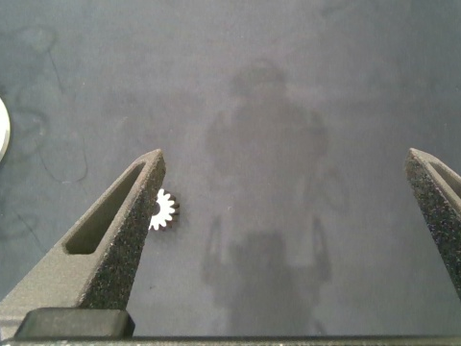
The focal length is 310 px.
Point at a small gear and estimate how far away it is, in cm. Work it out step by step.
Position in the image: (167, 206)
Edges: (161, 230), (170, 193)
Size in pixels = √((170 − 161)² + (230 − 193)²) = 38 px
Real size ≈ 3.7 cm
Depth = focal length × real size / size in pixels = 310 × 3.7 / 38 = 30.2 cm
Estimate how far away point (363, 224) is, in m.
0.338
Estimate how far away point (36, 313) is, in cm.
6.3
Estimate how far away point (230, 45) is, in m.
0.367
